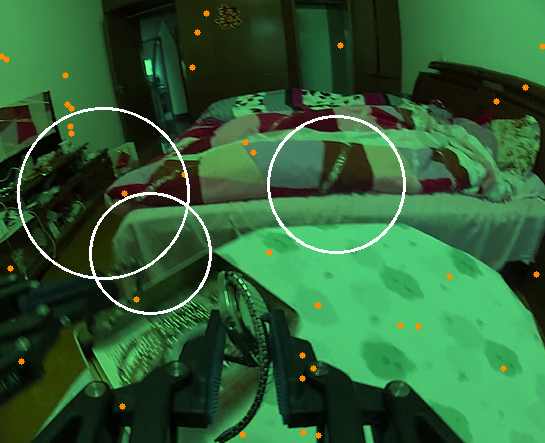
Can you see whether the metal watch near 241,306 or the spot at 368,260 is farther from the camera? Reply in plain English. In this photo, of the metal watch near 241,306 and the spot at 368,260, the more distant one is the spot at 368,260.
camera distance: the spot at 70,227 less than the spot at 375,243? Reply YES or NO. NO
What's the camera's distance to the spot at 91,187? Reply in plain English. The distance between the lens and the spot at 91,187 is 1.802 m.
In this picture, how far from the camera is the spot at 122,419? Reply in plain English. Seen from the camera, the spot at 122,419 lies at a depth of 0.052 m.
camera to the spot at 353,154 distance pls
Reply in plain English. The estimated depth of the spot at 353,154 from the camera is 0.866 m.
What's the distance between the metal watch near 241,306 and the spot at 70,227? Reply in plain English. The Euclidean distance from the metal watch near 241,306 to the spot at 70,227 measures 1.963 m.
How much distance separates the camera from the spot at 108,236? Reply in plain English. The distance between the lens and the spot at 108,236 is 1.537 m.
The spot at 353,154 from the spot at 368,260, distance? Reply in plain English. Going straight from the spot at 353,154 to the spot at 368,260 covers 0.590 m.
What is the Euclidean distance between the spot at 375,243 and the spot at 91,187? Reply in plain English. As the crow flies, the spot at 375,243 to the spot at 91,187 is 2.165 m.
